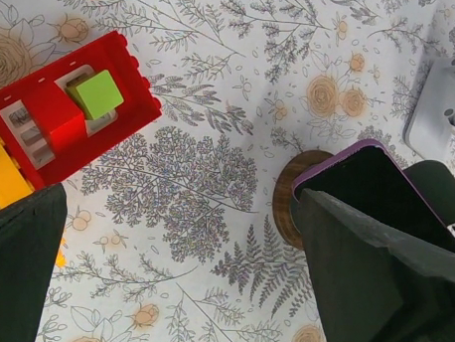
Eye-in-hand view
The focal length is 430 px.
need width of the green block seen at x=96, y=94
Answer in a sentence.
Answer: The estimated width of the green block seen at x=96, y=94 is 28mm.
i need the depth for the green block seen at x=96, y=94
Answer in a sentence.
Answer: Relative to the camera, the green block seen at x=96, y=94 sits at a depth of 277mm.
